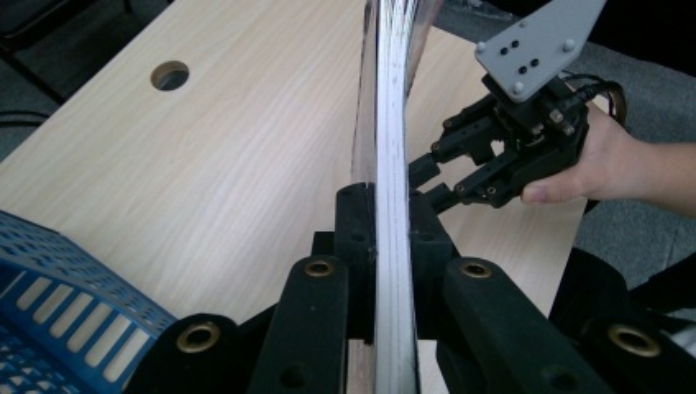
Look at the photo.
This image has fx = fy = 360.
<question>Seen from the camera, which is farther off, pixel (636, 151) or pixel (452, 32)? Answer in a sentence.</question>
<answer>The farther one is pixel (452, 32).</answer>
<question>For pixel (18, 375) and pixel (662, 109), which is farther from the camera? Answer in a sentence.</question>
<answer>I'd go with pixel (662, 109).</answer>
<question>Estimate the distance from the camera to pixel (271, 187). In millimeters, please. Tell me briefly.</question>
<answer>Roughly 398 millimeters from the viewpoint.</answer>
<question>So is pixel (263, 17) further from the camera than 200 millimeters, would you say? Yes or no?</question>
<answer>yes</answer>
